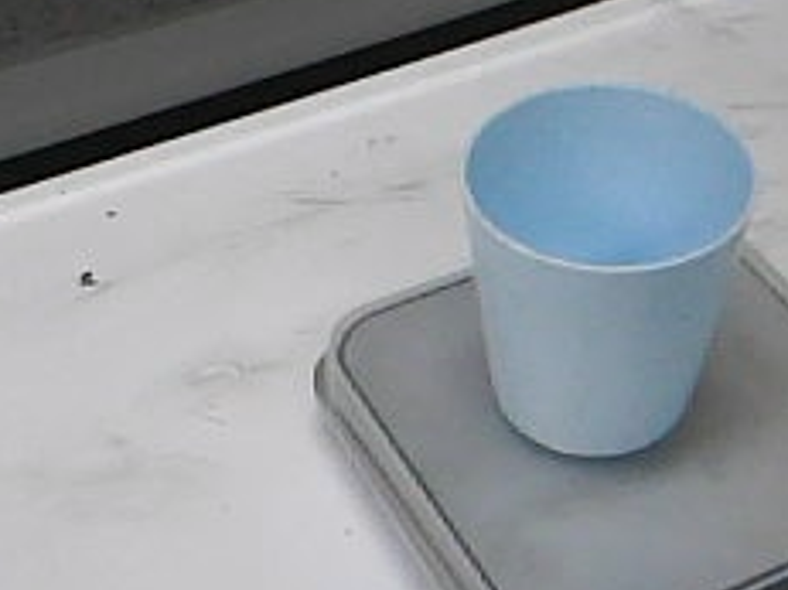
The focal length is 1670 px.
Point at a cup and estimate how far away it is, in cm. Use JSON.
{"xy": [605, 192], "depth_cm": 46.1}
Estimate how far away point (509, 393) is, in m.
0.457
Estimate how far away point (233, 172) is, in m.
0.616
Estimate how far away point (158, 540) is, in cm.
49.4
